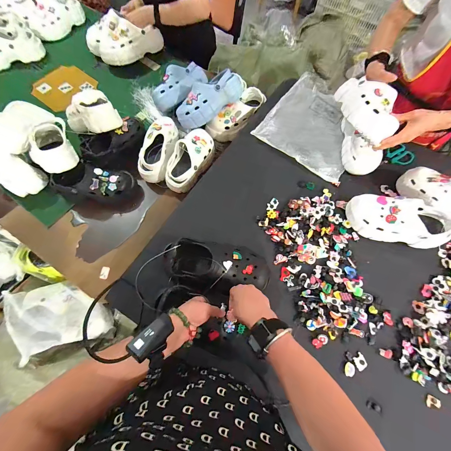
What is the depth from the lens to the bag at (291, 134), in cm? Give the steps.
Opposite edges: (253, 129), (338, 183)
Real size parallel to the image plane ≈ 35.0 cm
Size in the image = √((338 − 253)² + (183 − 129)²) = 101 px
Focal length ≈ 230 px
Depth = focal length × real size ÷ size in the image = 230 × 35.0 ÷ 101 = 79.7 cm
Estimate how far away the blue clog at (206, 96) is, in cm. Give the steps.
Opposite edges: (178, 120), (238, 74)
Real size parallel to the image plane ≈ 27.4 cm
Size in the image = √((238 − 178)² + (120 − 74)²) = 76 px
Depth = focal length × real size ÷ size in the image = 230 × 27.4 ÷ 76 = 82.9 cm
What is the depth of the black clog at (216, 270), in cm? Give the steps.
Opposite edges: (163, 258), (269, 275)
Real size parallel to the image plane ≈ 26.5 cm
Size in the image = √((269 − 163)² + (275 − 258)²) = 107 px
Depth = focal length × real size ÷ size in the image = 230 × 26.5 ÷ 107 = 57.0 cm
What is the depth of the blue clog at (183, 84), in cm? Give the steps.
Opposite edges: (154, 104), (201, 67)
Real size parallel to the image plane ≈ 22.6 cm
Size in the image = √((201 − 154)² + (104 − 67)²) = 60 px
Depth = focal length × real size ÷ size in the image = 230 × 22.6 ÷ 60 = 86.6 cm
